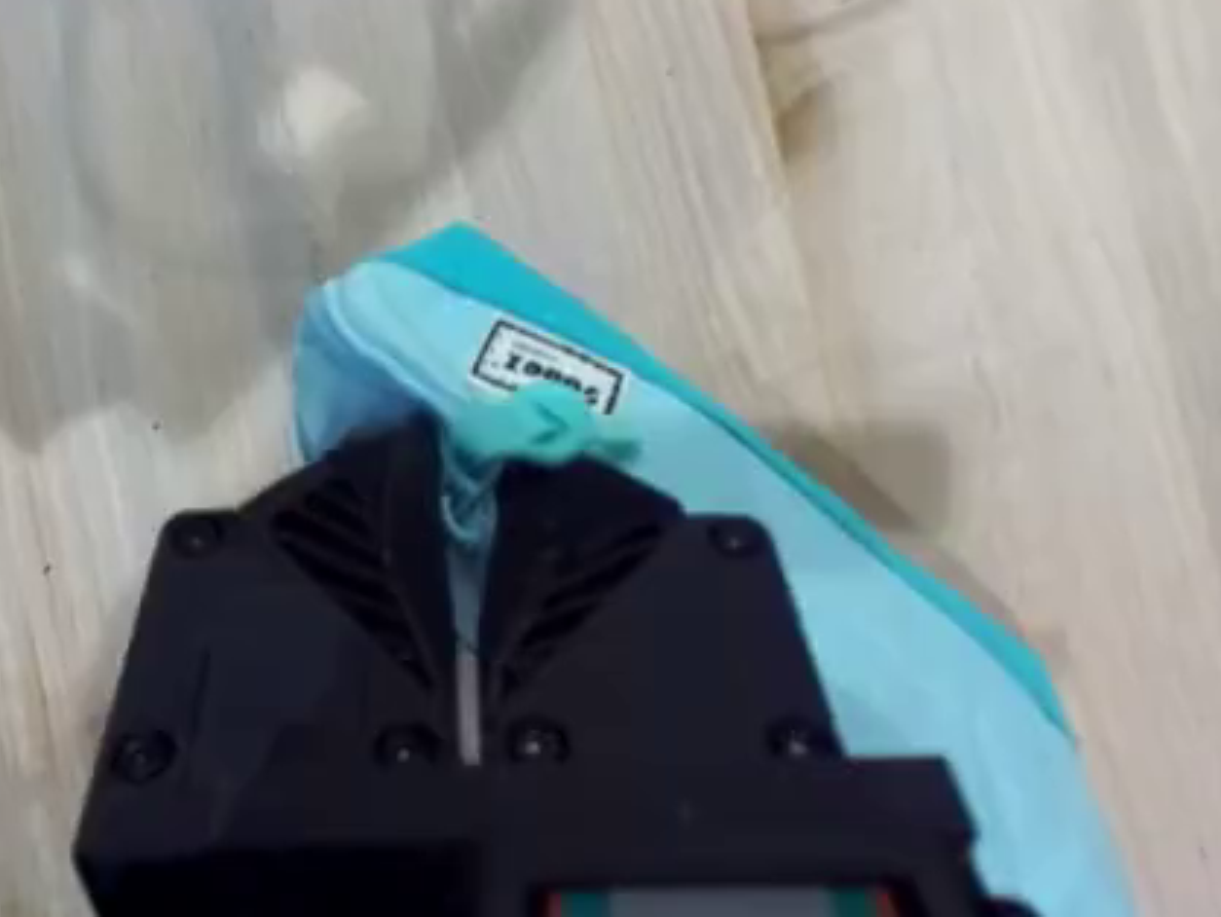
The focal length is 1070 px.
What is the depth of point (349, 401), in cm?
21.4
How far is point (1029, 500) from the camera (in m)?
0.301
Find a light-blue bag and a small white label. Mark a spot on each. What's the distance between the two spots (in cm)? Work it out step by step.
Light-blue bag: pixel (439, 328), depth ≈ 21.4 cm
Small white label: pixel (524, 357), depth ≈ 21.3 cm
Offset in the image plane ≈ 1.8 cm
Depth offset = 21.4 − 21.3 = 0.1 cm
Total distance = √(offset in the image plane² + depth offset²) = √(1.8² + 0.1²) = 1.8 cm
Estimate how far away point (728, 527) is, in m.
0.162
